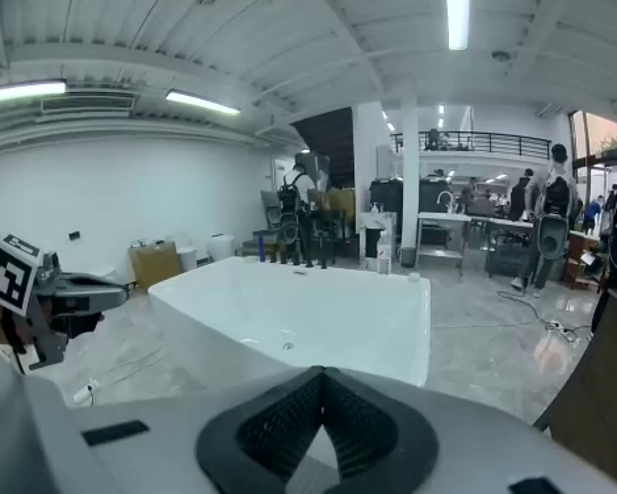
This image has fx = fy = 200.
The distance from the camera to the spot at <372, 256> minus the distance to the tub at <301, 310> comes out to 4.8ft.
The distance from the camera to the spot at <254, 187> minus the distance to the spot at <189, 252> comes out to 4.8ft.
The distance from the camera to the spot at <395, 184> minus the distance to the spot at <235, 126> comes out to -2.2ft.
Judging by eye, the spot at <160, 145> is 9.0ft from the camera.
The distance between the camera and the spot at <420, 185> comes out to 8.5ft.
